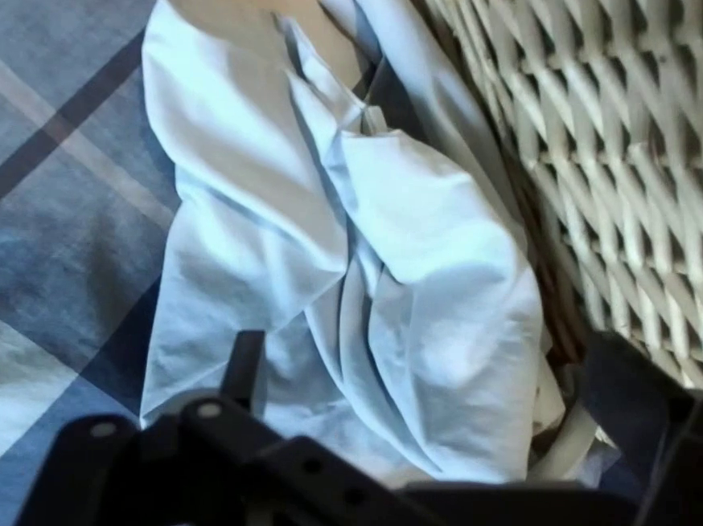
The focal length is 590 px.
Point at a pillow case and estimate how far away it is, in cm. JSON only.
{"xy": [434, 322], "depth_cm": 26.1}
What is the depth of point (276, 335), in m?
0.282
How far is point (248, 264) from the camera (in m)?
0.268
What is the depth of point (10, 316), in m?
0.249
